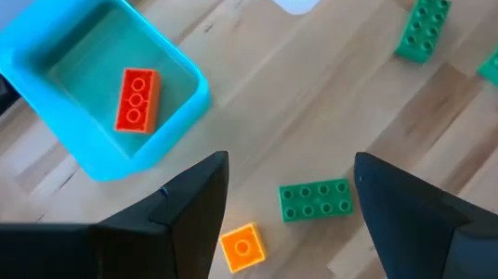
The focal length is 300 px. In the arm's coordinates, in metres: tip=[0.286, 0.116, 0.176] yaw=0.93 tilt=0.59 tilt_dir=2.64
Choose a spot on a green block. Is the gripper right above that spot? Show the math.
Green block: at (316, 200)
Where the gripper would land: (300, 179)
Offset right in the image ≈ 0.014 m
Offset up in the image ≈ -0.019 m
Image right, in the arm's axes = (cos(yaw), sin(yaw)) = (cos(0.93), sin(0.93)) = (0.598, 0.802)
Image up, in the arm's axes = (-sin(yaw), cos(yaw)) = (-0.802, 0.598)
Move = offset right × image right + offset up × image up = 0.014 × (0.598, 0.802) + (-0.019) × (-0.802, 0.598) = (0.024, 0.000) m
Goal = tip + move = (0.286, 0.116) + (0.024, 0.000) = (0.310, 0.116) m
Distance to move = √(0.024² + 0.000²) = 0.024 m
Lined up (within 0.02 m)? 0.024 ≥ 0.02, so no
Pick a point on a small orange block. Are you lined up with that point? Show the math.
Small orange block: at (241, 248)
Where the gripper would land: (300, 179)
Offset right in the image ≈ -0.053 m
Offset up in the image ≈ -0.061 m
Image right, in the arm's axes = (cos(yaw), sin(yaw)) = (cos(0.93), sin(0.93)) = (0.598, 0.802)
Image up, in the arm's axes = (-sin(yaw), cos(yaw)) = (-0.802, 0.598)
Move = offset right × image right + offset up × image up = -0.053 × (0.598, 0.802) + (-0.061) × (-0.802, 0.598) = (0.017, -0.079) m
Goal = tip + move = (0.286, 0.116) + (0.017, -0.079) = (0.303, 0.037) m
Distance to move = √(0.017² + (-0.079)²) = 0.081 m
Lined up (within 0.02 m)? 0.081 ≥ 0.02, so no
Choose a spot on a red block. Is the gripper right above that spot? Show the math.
Red block: at (137, 100)
Where the gripper would land: (300, 179)
Offset right in the image ≈ -0.161 m
Offset up in the image ≈ 0.079 m
Image right, in the arm's axes = (cos(yaw), sin(yaw)) = (cos(0.93), sin(0.93)) = (0.598, 0.802)
Image up, in the arm's axes = (-sin(yaw), cos(yaw)) = (-0.802, 0.598)
Move = offset right × image right + offset up × image up = -0.161 × (0.598, 0.802) + 0.079 × (-0.802, 0.598) = (-0.160, -0.082) m
Goal = tip + move = (0.286, 0.116) + (-0.160, -0.082) = (0.126, 0.034) m
Distance to move = √((-0.160)² + (-0.082)²) = 0.180 m
Lined up (within 0.02 m)? 0.180 ≥ 0.02, so no
